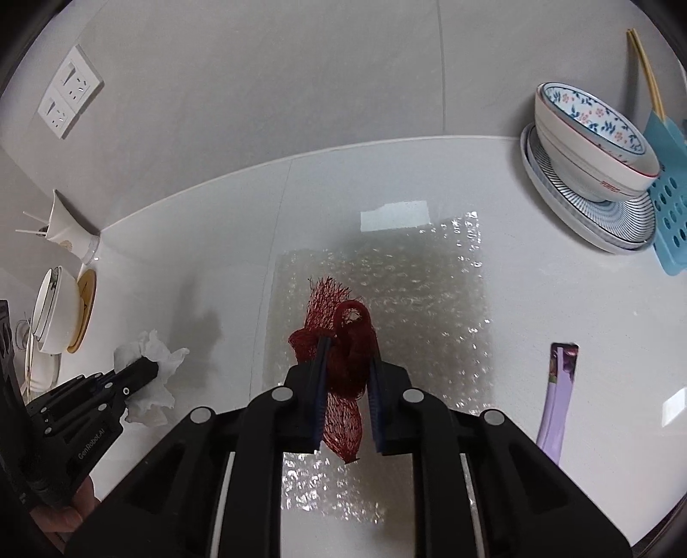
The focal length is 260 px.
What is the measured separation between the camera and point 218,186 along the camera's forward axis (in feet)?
1.080

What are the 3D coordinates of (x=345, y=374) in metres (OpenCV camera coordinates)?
(-0.002, 0.041, 0.109)

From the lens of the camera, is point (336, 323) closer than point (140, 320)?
Yes

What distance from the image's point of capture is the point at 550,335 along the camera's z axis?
0.164 metres

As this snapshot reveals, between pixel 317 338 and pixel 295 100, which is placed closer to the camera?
pixel 317 338

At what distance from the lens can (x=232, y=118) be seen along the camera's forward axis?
250 millimetres

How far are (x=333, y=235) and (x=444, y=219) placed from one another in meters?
0.105

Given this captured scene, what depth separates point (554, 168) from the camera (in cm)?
18.8

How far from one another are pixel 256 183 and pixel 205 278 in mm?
136

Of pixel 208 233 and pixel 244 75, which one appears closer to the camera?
pixel 244 75

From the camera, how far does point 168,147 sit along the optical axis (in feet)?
0.889

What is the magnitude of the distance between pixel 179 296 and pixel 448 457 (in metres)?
0.309

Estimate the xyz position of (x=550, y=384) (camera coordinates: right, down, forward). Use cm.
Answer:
(15.3, 8.0, 14.7)

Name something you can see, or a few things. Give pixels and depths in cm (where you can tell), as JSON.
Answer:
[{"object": "grey tiled wall", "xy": [301, 86], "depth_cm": 22.1}, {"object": "blue perforated rack", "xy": [670, 206]}, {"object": "white cup", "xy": [69, 236]}, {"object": "double wall socket", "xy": [69, 92]}, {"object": "floral bowl", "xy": [597, 137]}, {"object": "yellow-rimmed dish", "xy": [86, 305]}]

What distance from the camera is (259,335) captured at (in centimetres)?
22.0

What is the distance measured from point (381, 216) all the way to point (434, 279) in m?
0.080

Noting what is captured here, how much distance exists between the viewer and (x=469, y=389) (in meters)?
0.166

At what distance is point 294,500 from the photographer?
153mm
